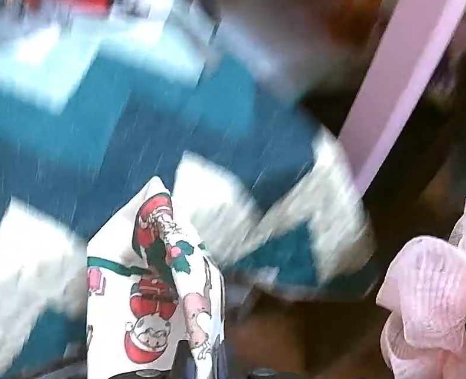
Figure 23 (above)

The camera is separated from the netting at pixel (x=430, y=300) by 6.7 in.
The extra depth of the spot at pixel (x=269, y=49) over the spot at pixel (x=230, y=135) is 12.4 in.
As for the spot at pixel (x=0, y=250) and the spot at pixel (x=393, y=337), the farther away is the spot at pixel (x=0, y=250).
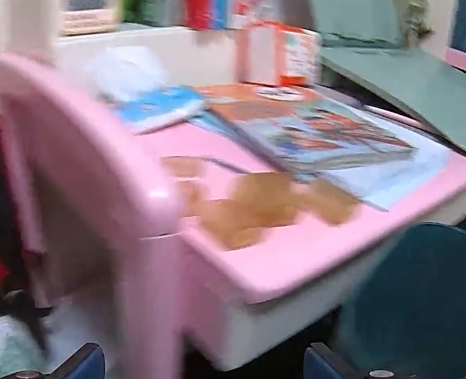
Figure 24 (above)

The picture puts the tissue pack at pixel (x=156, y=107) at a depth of 19.4 in.
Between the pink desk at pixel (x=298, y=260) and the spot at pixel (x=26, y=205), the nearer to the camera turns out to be the pink desk at pixel (x=298, y=260).
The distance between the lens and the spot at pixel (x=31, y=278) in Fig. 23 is 11.9 in.
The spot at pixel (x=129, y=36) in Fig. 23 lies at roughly 20.0 in from the camera.
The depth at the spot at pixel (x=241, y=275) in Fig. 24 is 11.3 in.
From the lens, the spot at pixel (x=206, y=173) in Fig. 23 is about 14.8 in away.
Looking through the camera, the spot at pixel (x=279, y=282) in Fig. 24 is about 11.4 in away.
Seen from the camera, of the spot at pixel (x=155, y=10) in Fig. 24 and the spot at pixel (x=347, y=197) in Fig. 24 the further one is the spot at pixel (x=155, y=10) in Fig. 24.
